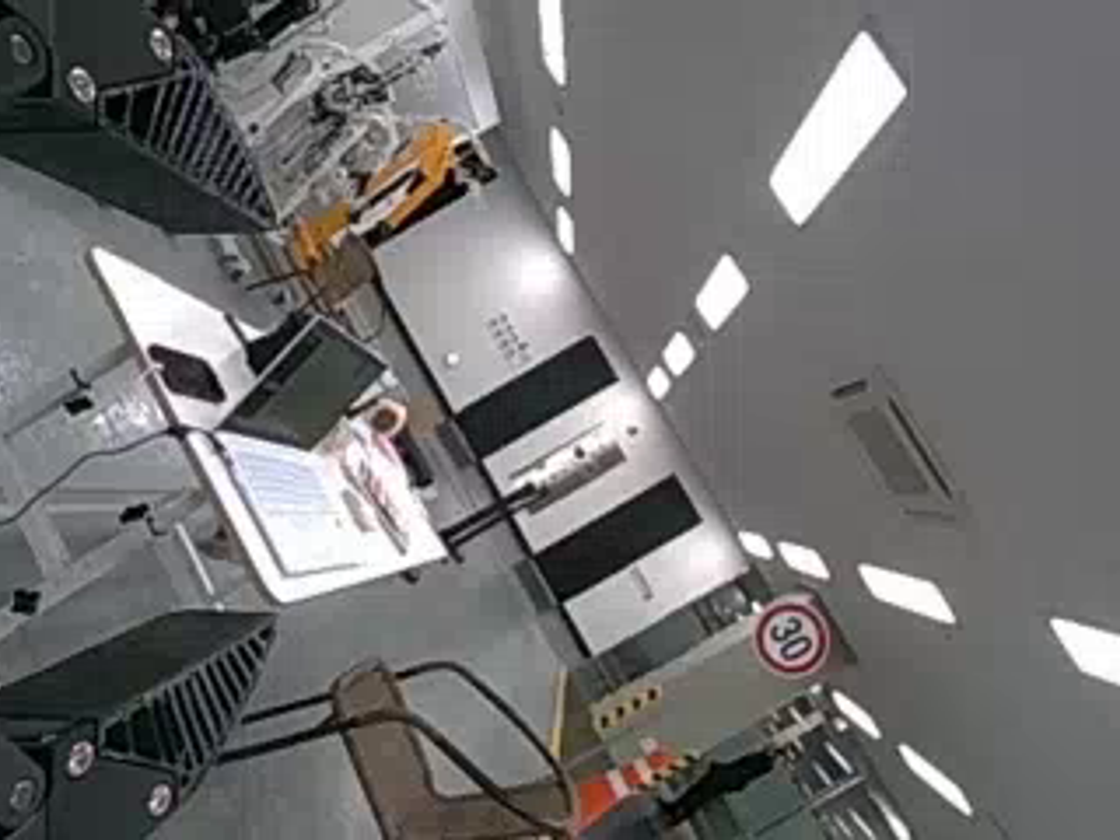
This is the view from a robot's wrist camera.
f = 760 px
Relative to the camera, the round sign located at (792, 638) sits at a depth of four hundred fifty-six centimetres.
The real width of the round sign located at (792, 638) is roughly forty-seven centimetres.
